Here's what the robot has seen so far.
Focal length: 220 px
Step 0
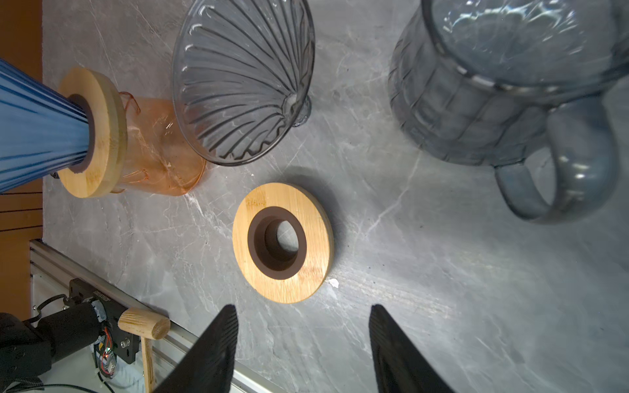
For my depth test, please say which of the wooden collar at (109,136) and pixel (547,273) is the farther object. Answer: the wooden collar at (109,136)
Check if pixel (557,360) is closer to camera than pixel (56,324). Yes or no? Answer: yes
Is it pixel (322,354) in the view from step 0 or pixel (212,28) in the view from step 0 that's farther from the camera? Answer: pixel (322,354) in the view from step 0
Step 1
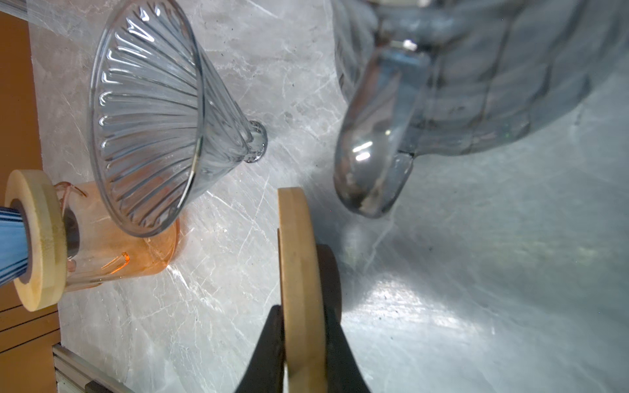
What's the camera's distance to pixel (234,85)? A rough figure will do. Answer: 7 inches
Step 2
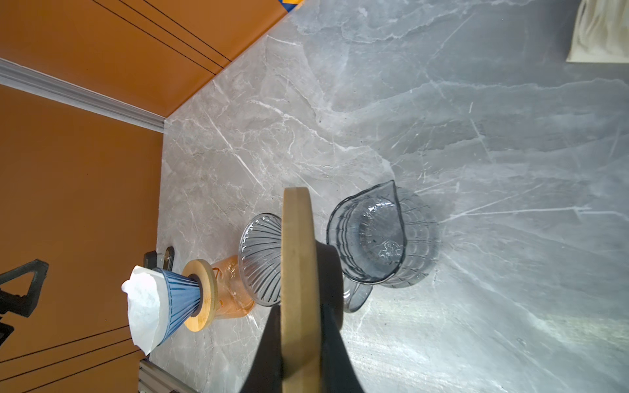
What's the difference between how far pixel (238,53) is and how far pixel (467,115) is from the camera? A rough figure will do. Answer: 13 inches
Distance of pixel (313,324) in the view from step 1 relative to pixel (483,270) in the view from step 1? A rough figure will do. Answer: 4 inches
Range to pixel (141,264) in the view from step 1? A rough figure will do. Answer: 8 inches
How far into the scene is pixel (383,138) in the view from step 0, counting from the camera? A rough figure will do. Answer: 7 inches
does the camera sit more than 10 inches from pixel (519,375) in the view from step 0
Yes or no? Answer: no
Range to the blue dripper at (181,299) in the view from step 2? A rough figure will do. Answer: 12 inches
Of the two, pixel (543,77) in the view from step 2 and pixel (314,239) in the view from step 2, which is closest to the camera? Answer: pixel (314,239) in the view from step 2
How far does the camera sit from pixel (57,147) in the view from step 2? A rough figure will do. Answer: 23 inches
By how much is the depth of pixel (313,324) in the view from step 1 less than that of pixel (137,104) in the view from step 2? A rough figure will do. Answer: 26 inches
